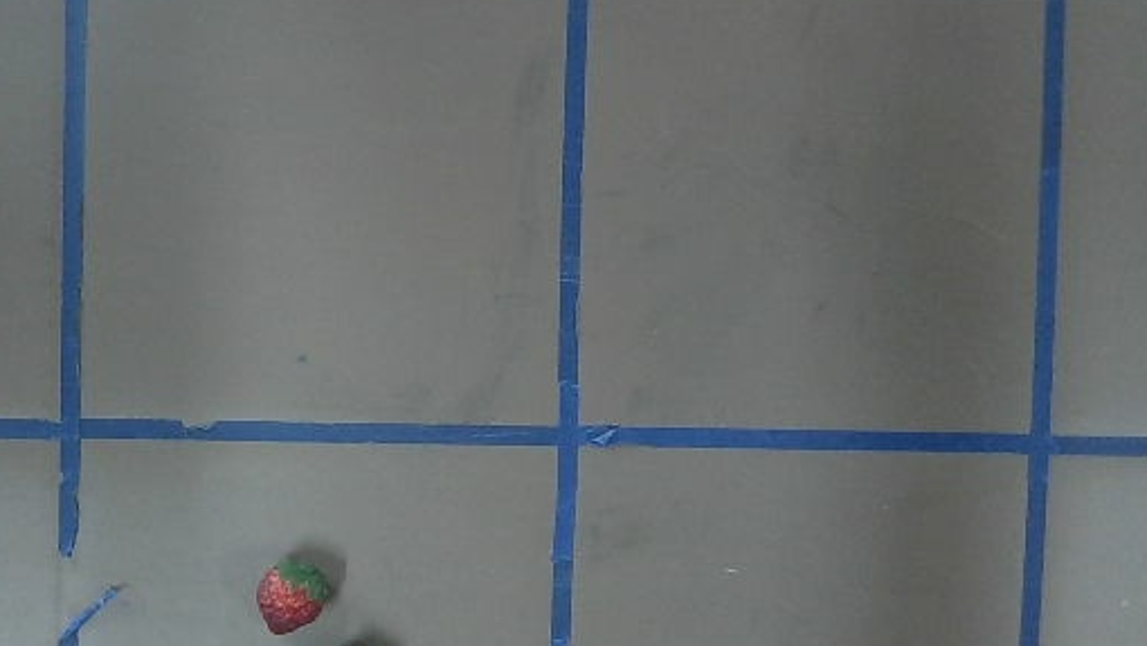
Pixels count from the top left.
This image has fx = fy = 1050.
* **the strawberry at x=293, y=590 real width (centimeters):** 3
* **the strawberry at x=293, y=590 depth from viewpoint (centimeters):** 49
